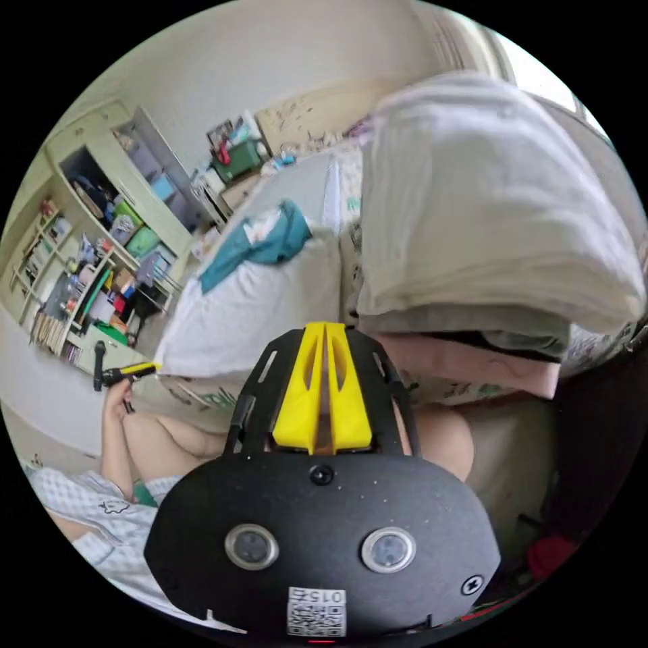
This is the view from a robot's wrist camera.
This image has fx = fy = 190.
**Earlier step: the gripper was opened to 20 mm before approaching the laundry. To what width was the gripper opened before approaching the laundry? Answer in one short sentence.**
The gripper was opened to 20 mm.

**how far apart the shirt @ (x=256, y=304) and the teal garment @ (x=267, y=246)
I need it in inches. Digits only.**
9.4

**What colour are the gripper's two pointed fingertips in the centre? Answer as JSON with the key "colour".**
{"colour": "yellow"}

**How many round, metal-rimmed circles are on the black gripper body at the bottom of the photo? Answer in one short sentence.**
There are two round, metal-rimmed circles.

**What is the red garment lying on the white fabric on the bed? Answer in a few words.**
It's teal, not red; a garment.

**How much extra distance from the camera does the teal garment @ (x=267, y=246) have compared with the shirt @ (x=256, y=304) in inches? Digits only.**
4.1

